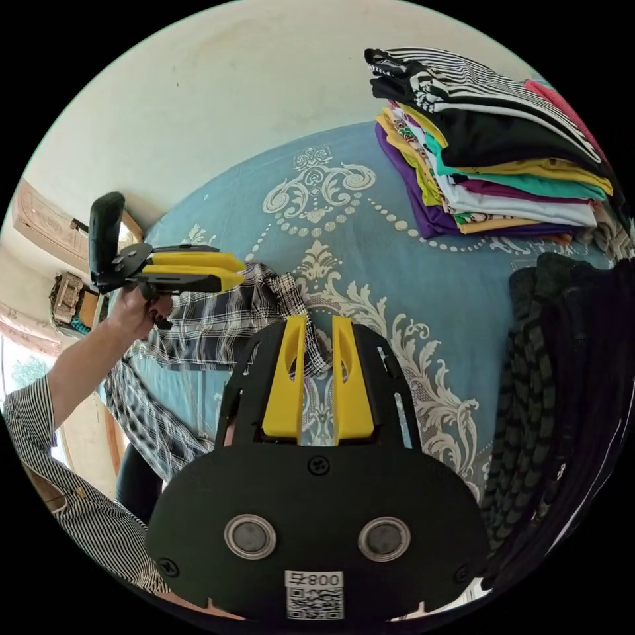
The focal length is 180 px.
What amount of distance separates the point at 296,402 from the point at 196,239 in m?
0.474

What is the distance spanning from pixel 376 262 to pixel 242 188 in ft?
1.268

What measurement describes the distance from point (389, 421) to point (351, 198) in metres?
0.292

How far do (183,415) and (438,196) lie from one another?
1.614ft

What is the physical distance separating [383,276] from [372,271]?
0.015 metres

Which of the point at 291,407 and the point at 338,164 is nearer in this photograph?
the point at 291,407

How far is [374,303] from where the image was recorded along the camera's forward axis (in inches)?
7.59

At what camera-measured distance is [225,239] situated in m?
0.321

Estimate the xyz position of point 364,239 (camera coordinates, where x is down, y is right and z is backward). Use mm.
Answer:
(-105, 59, -219)

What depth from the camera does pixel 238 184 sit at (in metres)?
0.372

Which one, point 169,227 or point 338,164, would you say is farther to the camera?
point 169,227

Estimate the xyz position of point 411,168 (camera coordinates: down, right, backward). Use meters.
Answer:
(-0.229, 0.139, -0.198)

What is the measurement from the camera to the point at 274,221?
0.284 m

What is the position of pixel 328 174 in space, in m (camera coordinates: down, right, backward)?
(-0.270, 0.019, -0.278)

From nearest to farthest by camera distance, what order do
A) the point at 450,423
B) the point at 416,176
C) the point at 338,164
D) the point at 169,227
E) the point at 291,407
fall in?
the point at 291,407 → the point at 450,423 → the point at 416,176 → the point at 338,164 → the point at 169,227

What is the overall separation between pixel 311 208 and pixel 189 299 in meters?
0.271

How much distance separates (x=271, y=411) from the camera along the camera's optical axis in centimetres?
6.4

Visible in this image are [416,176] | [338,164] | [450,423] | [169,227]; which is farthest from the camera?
[169,227]

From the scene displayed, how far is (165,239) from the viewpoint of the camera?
463 mm

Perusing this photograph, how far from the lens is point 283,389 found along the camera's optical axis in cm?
7.2

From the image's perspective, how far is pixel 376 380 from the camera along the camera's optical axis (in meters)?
0.075

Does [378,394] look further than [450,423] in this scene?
No

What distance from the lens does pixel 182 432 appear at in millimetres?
225
